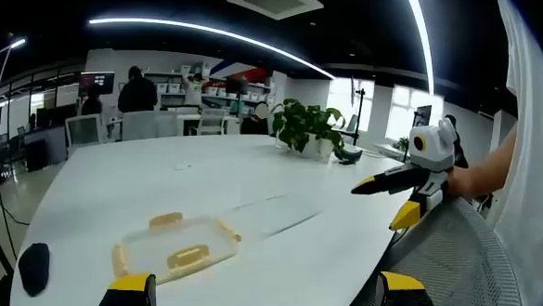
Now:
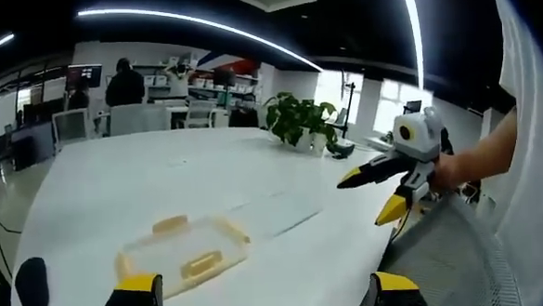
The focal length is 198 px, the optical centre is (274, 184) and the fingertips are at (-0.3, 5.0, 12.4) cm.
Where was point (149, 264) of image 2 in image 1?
[142, 257]
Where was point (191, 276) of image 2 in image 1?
[179, 266]
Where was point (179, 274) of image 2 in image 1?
[166, 264]
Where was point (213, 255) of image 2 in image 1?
[199, 248]
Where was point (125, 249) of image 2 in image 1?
[122, 241]
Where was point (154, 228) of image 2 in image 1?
[150, 223]
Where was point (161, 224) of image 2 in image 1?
[157, 219]
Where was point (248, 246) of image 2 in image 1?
[238, 244]
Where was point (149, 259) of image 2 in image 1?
[144, 253]
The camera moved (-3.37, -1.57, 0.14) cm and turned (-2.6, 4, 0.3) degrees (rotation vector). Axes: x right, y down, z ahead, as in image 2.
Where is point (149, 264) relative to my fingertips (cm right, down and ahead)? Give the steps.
Same point in image 1: (142, 257)
Lens distortion: too large to triangulate
Depth ≈ 21.2 cm
Right of the camera ≈ -17.0 cm
Down from the camera ≈ 10.8 cm
Offset = (right, down, depth) − fingertips = (-17.0, 10.8, 21.2) − (-0.3, 5.0, 12.4) = (-16.7, 5.8, 8.8) cm
If I closed now, would that point be between the fingertips? no
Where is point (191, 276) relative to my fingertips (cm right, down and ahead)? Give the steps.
Same point in image 1: (179, 266)
Lens distortion: too large to triangulate
Depth ≈ 20.1 cm
Right of the camera ≈ -9.8 cm
Down from the camera ≈ 11.0 cm
Offset = (right, down, depth) − fingertips = (-9.8, 11.0, 20.1) − (-0.3, 5.0, 12.4) = (-9.5, 6.0, 7.7) cm
If I closed now, would that point be between the fingertips? no
